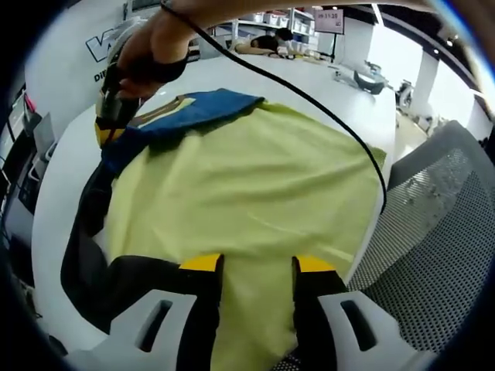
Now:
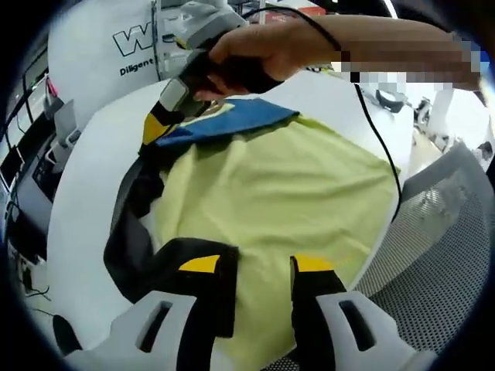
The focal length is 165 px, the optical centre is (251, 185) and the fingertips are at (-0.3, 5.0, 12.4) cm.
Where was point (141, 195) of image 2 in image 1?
[91, 210]
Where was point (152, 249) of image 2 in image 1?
[105, 267]
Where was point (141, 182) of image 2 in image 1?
[91, 197]
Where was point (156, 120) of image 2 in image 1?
[97, 126]
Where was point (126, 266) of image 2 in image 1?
[81, 287]
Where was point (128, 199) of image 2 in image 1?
[78, 217]
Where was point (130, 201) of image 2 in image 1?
[81, 219]
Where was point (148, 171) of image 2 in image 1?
[99, 182]
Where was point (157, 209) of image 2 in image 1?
[108, 223]
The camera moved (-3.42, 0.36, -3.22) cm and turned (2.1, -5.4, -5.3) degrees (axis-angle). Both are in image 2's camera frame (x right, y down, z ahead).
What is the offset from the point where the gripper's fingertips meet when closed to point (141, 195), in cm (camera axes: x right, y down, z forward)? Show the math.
Match in image 1: (91, 210)
Lens distortion: too large to triangulate
Depth by eye ≈ 16.1 cm
Right of the camera ≈ -13.0 cm
Down from the camera ≈ 1.2 cm
Offset = (right, down, depth) − fingertips = (-13.0, 1.2, 16.1) − (-0.3, 5.0, 12.4) = (-12.7, -3.8, 3.7) cm
Is that point where the fingertips would close? no
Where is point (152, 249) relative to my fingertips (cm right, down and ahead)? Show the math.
Match in image 1: (105, 267)
Lens distortion: too large to triangulate
Depth by eye ≈ 13.8 cm
Right of the camera ≈ -10.2 cm
Down from the camera ≈ 6.6 cm
Offset = (right, down, depth) − fingertips = (-10.2, 6.6, 13.8) − (-0.3, 5.0, 12.4) = (-9.9, 1.6, 1.4) cm
Is that point where the fingertips would close? no
